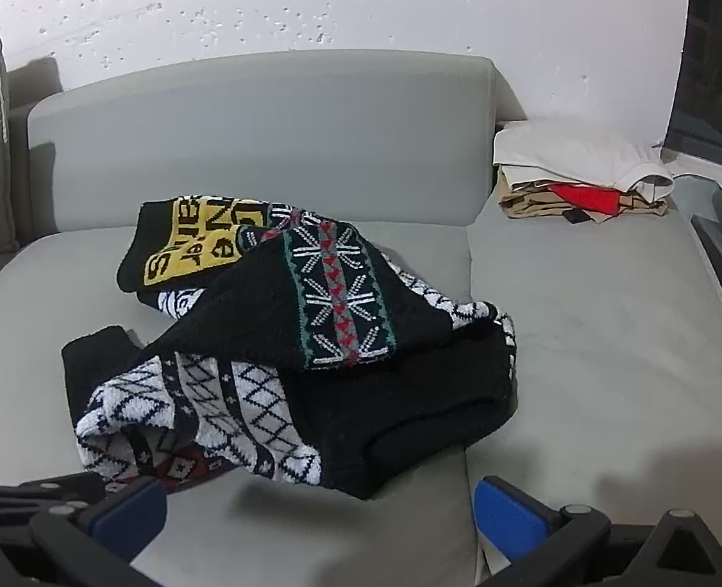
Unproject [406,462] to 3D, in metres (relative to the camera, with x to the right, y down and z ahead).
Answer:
(0.035, 0.124, 0.338)

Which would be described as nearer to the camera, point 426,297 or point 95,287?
point 426,297

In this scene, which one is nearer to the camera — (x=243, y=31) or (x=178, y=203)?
(x=178, y=203)

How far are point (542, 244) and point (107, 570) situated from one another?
1.876 feet

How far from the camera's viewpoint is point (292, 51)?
732 mm

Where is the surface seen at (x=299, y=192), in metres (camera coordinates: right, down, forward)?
(-0.092, -0.158, 0.726)

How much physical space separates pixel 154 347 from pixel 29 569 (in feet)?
0.963

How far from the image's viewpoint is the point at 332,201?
0.724 meters

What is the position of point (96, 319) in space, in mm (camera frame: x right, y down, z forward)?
(-339, 23, 549)

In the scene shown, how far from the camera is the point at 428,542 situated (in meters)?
0.294

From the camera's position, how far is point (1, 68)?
661 millimetres

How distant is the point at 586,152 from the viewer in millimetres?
576

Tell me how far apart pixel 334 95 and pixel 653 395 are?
0.573m

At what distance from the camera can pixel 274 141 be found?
70.4 centimetres

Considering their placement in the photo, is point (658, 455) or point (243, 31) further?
point (243, 31)

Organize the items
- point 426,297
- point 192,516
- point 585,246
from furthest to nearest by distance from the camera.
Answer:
point 585,246, point 426,297, point 192,516

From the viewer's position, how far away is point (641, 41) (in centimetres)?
62.0

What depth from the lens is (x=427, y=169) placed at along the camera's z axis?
695 mm

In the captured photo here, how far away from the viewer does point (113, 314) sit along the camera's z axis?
557 millimetres

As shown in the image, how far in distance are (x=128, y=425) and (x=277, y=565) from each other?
0.451ft

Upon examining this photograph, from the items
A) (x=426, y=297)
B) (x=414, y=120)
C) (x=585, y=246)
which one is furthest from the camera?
(x=414, y=120)

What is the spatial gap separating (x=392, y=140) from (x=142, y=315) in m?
0.426

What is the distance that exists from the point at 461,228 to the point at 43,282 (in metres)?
0.646
